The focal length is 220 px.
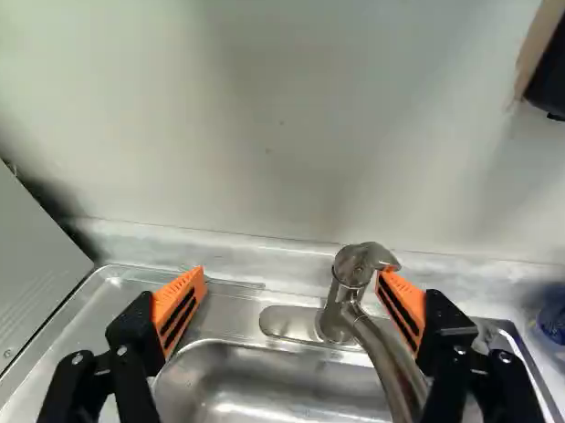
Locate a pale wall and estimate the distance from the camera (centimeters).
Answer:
(280,148), 28.7 centimeters

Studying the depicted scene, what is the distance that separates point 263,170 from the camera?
12.24 inches

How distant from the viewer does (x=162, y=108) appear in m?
0.279

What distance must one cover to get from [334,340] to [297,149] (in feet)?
0.960

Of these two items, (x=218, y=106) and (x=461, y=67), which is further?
(x=218, y=106)

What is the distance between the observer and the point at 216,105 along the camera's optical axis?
0.267 meters

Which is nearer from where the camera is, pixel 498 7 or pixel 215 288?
pixel 498 7

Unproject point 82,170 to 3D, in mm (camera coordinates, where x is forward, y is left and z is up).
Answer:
(366, 331, 69)

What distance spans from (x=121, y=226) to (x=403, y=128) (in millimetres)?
504

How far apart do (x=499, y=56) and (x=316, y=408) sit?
1.940ft

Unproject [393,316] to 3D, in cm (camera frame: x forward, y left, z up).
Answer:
(14.6, -7.8, -7.4)

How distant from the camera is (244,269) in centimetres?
42.4

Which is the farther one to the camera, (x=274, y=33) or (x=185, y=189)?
(x=185, y=189)

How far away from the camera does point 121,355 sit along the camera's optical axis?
0.326 ft

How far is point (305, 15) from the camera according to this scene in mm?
202

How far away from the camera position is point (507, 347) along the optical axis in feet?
1.048

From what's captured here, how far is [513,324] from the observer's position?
0.347m

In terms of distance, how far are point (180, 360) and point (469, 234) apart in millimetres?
494
